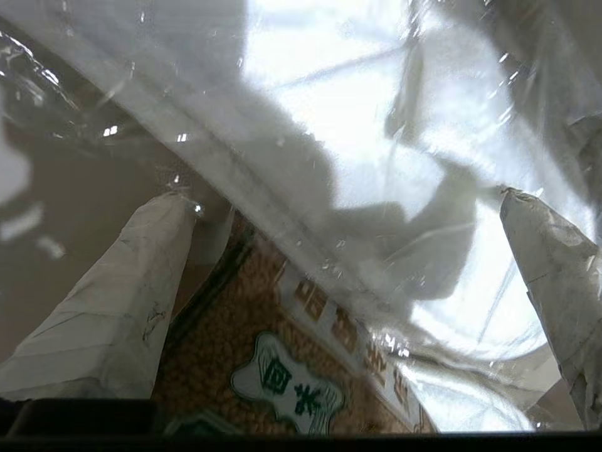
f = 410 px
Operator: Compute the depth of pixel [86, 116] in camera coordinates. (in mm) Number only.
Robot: 135
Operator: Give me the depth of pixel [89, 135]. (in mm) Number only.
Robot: 138
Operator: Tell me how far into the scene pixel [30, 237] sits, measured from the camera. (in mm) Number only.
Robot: 154
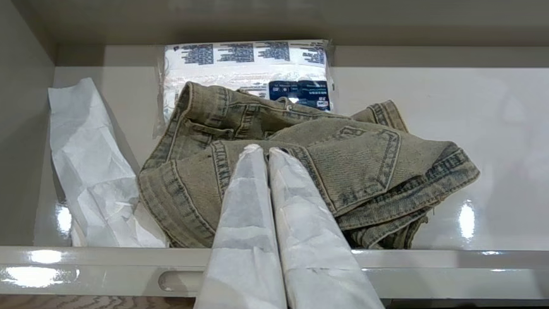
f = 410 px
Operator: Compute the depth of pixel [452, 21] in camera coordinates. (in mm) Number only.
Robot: 499
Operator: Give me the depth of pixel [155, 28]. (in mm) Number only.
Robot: 476
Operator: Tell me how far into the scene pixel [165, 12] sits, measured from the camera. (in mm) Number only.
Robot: 449
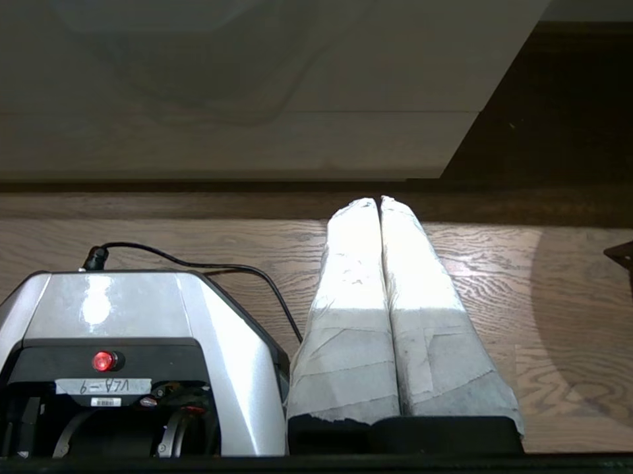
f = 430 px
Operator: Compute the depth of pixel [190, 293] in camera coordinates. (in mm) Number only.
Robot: 599
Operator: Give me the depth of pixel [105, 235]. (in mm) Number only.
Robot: 894
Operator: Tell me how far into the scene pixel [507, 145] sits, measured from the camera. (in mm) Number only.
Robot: 869
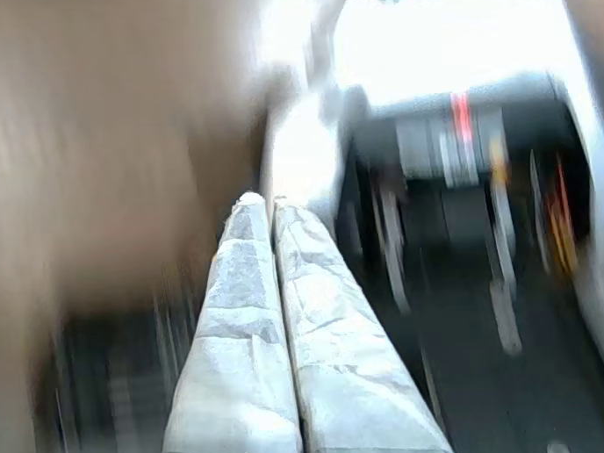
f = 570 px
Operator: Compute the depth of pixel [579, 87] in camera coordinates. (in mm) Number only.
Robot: 763
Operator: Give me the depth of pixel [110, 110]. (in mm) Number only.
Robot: 867
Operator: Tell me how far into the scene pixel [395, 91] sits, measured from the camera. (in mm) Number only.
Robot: 713
